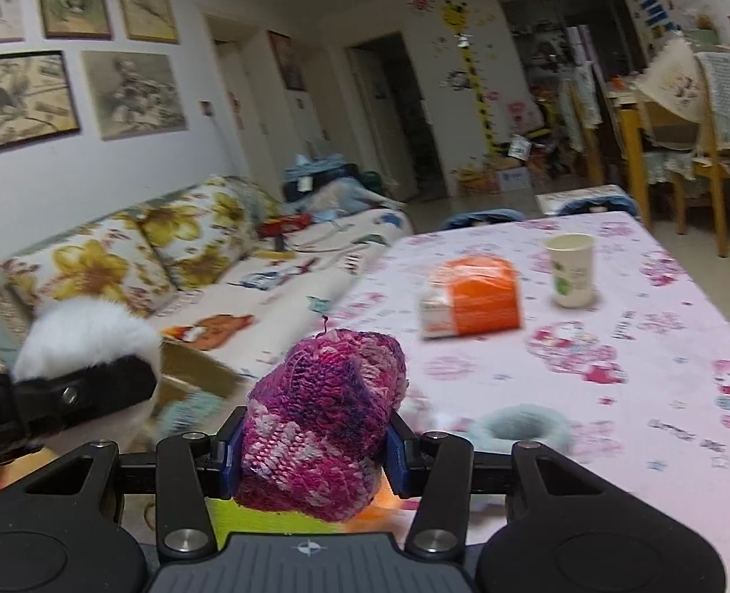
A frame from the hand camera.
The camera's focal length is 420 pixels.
Query: How far away from the viewer does the point at column 69, row 51 sit (metres)? Round it. Number only.
Result: 1.1
Query: Please determine whether the point at column 451, row 23 is closer to the camera than the point at column 192, row 155.
Result: no
Query: Can you tell if the point at column 334, row 94 is closer to the camera than the point at column 567, row 385?
Result: no
Query: What depth does the camera see the point at column 484, row 54 at (metres)? Round it. Number only.
Result: 3.0
Query: Depth estimate for the point at column 523, row 2, please. [metres] Round it. Number only.
Result: 3.0
Query: Estimate the distance that separates the point at column 567, row 385 and the point at column 484, row 54. [metres] Round it. Number only.
Result: 3.5
Query: Quick check: how far is the point at column 69, row 51 from the point at column 192, row 155 (metres)? Round it. Number only.
Result: 0.8
Query: How far from the point at column 451, row 23 is the point at column 334, row 94 (metres)? Round it. Number only.
Result: 1.2
